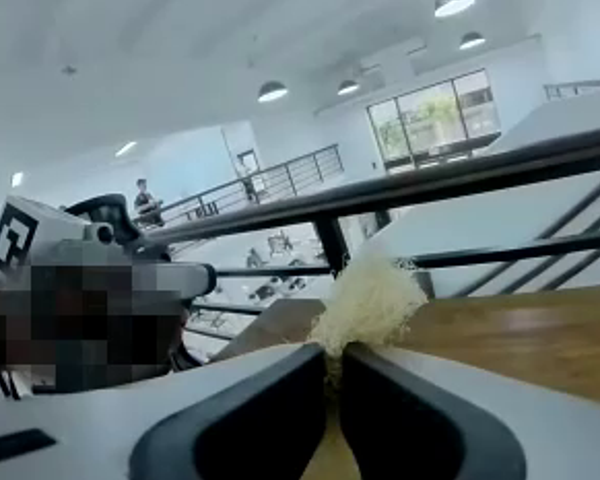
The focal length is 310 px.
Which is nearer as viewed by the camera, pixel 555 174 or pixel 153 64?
pixel 555 174

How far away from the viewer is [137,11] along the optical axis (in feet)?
10.525

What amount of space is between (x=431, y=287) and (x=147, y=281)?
8.338 ft

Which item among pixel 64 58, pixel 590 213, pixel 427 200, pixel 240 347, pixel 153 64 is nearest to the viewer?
pixel 427 200

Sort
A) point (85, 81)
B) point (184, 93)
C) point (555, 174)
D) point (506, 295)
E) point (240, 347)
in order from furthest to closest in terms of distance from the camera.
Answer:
point (184, 93) > point (85, 81) > point (240, 347) > point (506, 295) > point (555, 174)

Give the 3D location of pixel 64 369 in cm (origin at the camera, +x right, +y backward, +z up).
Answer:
(-21.1, -24.3, -12.2)

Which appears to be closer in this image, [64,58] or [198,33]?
[64,58]

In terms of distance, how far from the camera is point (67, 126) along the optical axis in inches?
156.47

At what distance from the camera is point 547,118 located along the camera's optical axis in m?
1.475

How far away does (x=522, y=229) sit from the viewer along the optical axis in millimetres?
1841

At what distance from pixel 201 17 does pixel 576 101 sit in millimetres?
4769

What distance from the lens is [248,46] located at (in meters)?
5.089

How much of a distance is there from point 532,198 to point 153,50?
554.1 cm

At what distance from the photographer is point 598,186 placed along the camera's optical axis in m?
1.414

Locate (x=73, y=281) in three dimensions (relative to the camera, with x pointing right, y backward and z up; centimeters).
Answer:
(-18.9, -23.4, -3.9)

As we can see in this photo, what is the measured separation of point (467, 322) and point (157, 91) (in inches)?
221.55

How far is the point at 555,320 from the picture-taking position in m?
0.456

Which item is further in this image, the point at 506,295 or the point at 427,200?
the point at 427,200

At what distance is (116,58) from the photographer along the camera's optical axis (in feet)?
13.156

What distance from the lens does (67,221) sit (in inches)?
9.77

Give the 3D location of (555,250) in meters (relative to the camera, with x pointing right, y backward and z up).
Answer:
(0.565, -0.563, -0.041)

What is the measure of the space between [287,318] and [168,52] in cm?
536.4

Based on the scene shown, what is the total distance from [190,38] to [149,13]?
3.403 ft
